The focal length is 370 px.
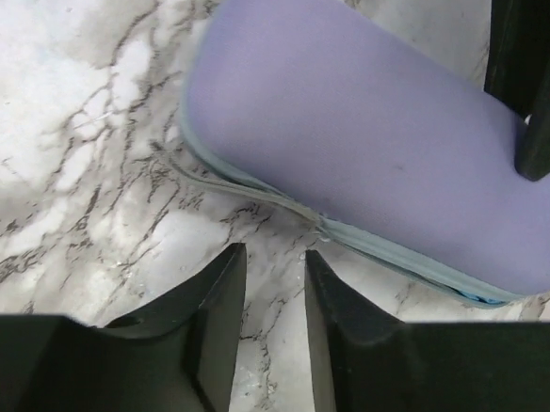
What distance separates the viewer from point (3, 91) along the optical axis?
0.518 ft

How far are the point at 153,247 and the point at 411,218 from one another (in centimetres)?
11.1

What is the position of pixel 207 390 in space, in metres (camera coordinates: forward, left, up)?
(0.079, 0.014, -0.040)

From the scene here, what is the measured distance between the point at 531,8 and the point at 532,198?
7.0cm

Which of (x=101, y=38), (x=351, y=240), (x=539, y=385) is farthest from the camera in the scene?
(x=101, y=38)

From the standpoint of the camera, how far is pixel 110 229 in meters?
0.164

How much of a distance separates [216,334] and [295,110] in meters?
0.077

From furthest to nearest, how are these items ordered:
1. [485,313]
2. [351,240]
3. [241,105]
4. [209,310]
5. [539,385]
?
[485,313] > [351,240] > [241,105] > [209,310] > [539,385]

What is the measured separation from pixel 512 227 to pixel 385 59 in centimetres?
8.2

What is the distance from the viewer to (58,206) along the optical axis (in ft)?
0.526

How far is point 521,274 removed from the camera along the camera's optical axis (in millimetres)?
145

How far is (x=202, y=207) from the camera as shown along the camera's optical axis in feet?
0.567

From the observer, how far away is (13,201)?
0.515ft

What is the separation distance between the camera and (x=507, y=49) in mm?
134

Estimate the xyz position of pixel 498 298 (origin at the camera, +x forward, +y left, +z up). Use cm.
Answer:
(15.5, -9.7, -4.0)

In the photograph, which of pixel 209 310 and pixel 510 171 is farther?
pixel 510 171

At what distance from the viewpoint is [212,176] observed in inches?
6.85

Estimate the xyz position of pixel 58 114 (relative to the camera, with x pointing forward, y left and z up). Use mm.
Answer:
(162, 93, 40)

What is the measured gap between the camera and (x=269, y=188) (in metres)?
0.138

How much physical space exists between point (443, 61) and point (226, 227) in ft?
0.496

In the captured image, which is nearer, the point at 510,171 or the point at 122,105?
the point at 510,171

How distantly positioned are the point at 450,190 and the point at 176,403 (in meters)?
0.117
